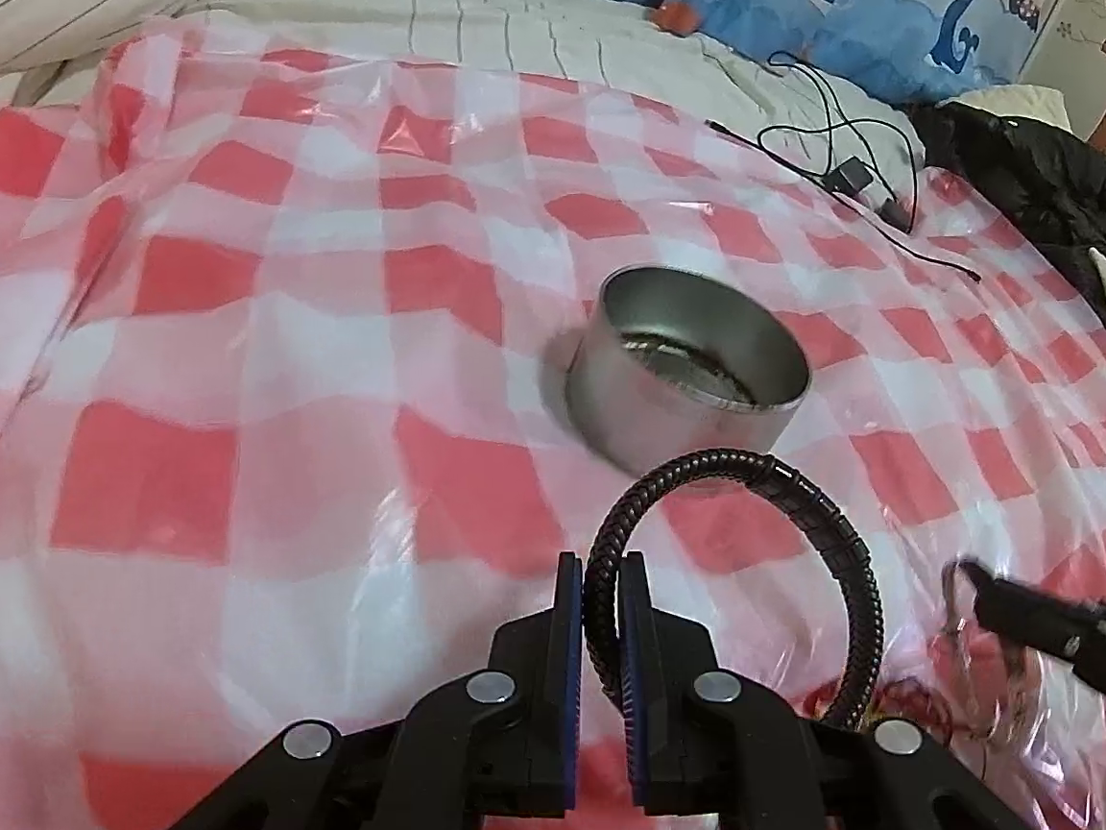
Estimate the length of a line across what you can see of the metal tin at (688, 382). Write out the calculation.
Physical size ≈ 8.7 cm
Edges: (582, 341), (787, 421)
Size in pixels = √((787 − 582)² + (421 − 341)²) = 220 px
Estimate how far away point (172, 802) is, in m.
0.092
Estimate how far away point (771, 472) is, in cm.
13.4
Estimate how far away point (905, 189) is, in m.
0.721
